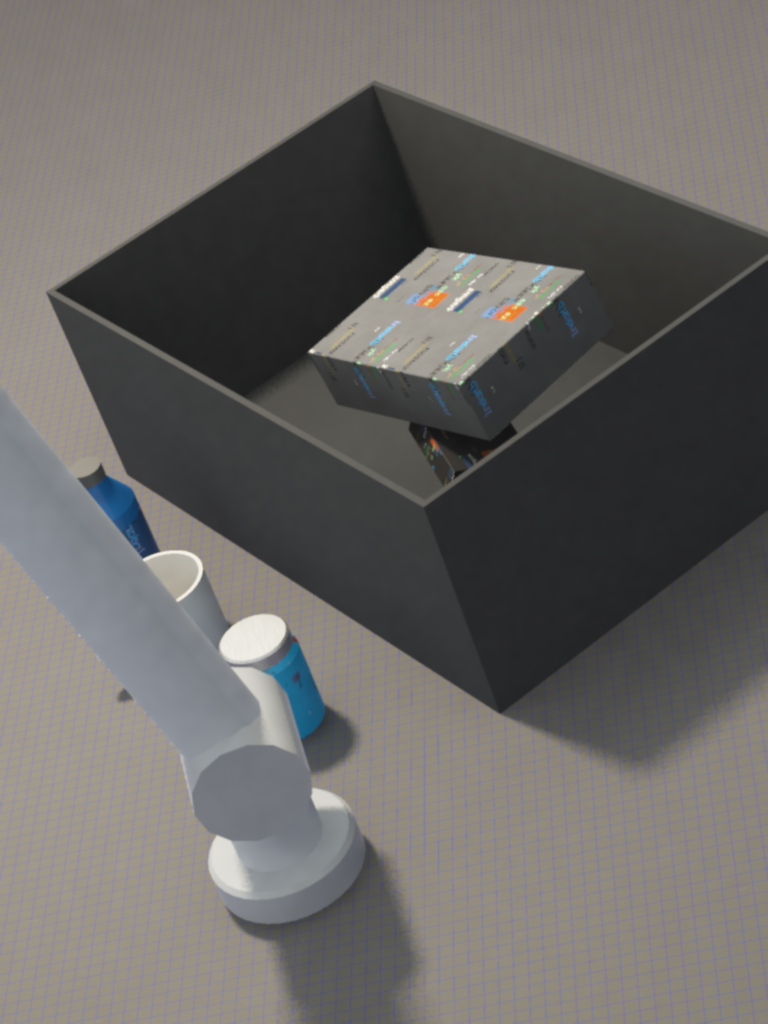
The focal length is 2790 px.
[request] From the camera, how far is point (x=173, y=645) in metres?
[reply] 2.03
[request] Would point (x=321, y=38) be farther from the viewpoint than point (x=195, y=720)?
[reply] yes
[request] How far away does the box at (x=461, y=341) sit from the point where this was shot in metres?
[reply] 2.33
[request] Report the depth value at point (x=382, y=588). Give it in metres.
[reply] 2.33
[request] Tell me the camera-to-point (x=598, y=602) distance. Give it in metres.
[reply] 2.30
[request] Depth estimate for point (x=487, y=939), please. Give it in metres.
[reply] 2.08
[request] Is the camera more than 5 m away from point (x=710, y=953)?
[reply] no
